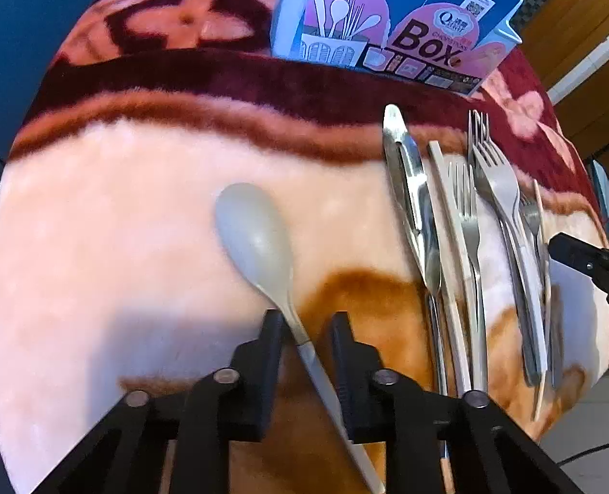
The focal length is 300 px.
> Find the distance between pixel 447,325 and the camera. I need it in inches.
Pixel 447,325 sits about 5.5 in away.
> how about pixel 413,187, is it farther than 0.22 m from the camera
No.
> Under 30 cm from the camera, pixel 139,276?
Yes.
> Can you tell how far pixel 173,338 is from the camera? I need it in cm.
The depth is 11.4 cm.
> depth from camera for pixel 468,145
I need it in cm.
It's 17.6 cm away.
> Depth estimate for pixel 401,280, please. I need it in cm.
14.4 cm.
